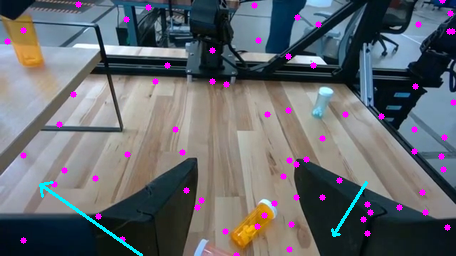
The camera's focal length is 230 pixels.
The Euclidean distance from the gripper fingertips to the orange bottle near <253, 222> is 0.200 m.
